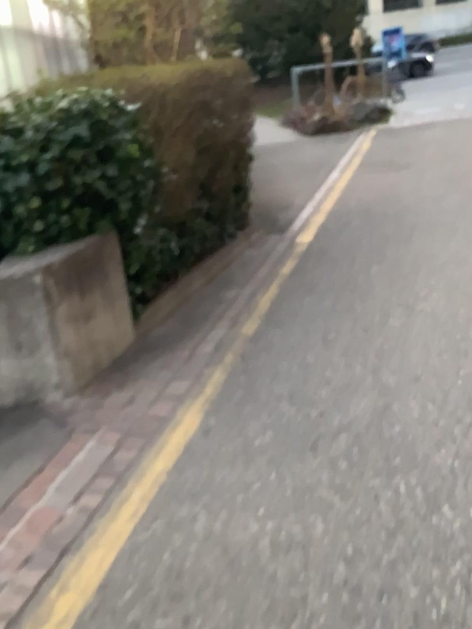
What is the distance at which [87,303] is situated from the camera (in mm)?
4353

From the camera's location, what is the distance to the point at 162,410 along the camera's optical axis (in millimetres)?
3879

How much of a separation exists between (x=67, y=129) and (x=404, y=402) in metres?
2.12

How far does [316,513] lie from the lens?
2.79 meters

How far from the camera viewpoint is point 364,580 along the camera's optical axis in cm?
239

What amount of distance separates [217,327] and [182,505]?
2060 millimetres

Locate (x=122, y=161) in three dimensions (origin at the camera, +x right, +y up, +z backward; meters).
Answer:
(-0.62, 0.83, -4.62)

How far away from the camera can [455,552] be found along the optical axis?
8.08ft

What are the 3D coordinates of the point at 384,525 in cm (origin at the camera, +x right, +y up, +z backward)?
(46, -65, -266)

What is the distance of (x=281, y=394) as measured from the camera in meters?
3.86

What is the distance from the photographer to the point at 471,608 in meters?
2.21

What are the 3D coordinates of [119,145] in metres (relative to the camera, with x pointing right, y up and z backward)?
(-0.63, 0.91, -4.58)

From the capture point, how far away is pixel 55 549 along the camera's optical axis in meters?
2.79

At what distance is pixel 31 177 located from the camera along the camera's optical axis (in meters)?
4.10
